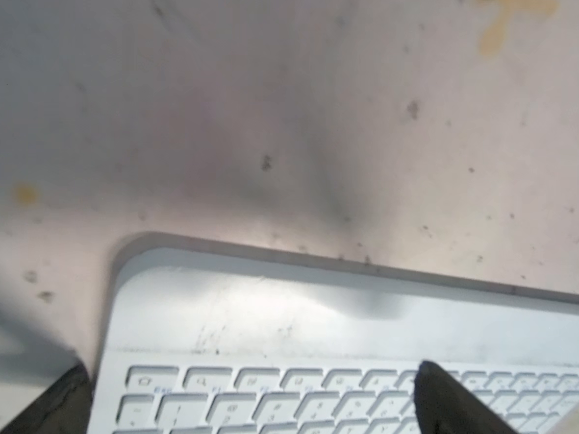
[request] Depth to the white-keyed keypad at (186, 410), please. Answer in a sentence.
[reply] Measured from the camera, the white-keyed keypad at (186, 410) is 107mm away.
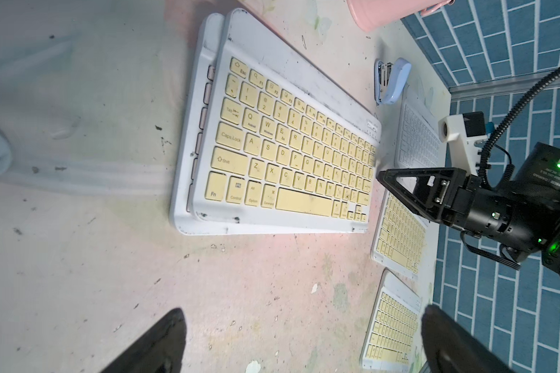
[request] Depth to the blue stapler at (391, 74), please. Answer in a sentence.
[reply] Measured from the camera, the blue stapler at (391, 74) is 343mm away.
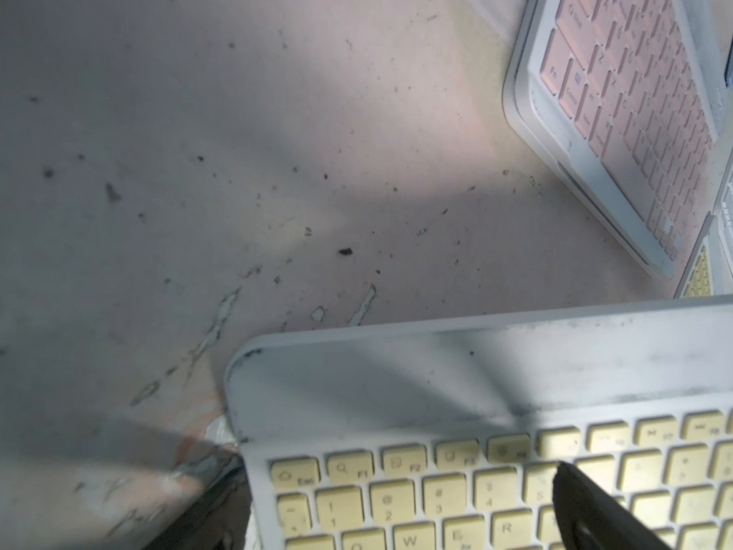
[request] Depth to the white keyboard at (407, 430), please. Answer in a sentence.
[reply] Measured from the camera, the white keyboard at (407, 430) is 94mm away.
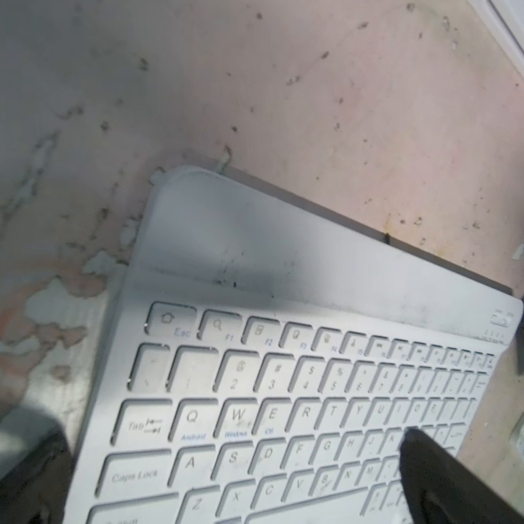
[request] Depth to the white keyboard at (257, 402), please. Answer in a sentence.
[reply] Measured from the camera, the white keyboard at (257, 402) is 122mm away.
